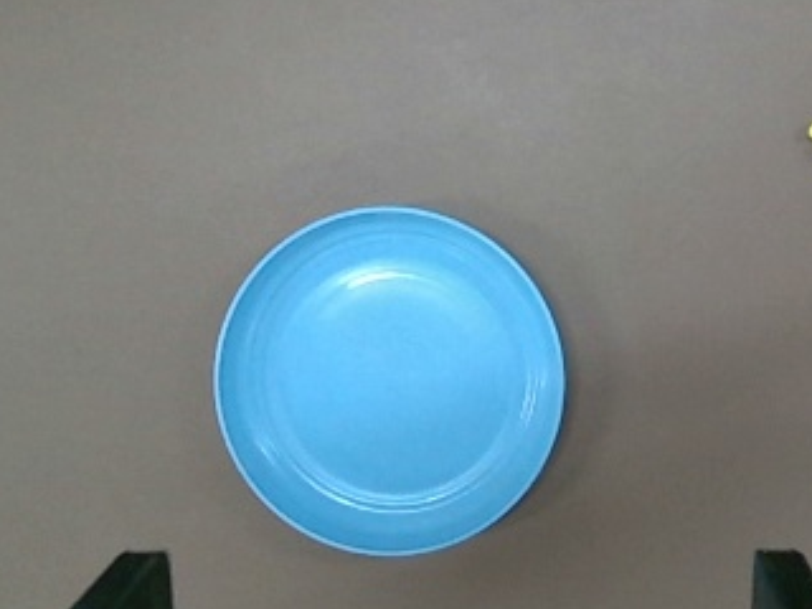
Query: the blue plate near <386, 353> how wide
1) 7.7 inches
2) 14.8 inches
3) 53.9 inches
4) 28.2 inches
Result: 1) 7.7 inches
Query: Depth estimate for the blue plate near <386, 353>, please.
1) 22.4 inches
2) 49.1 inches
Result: 1) 22.4 inches
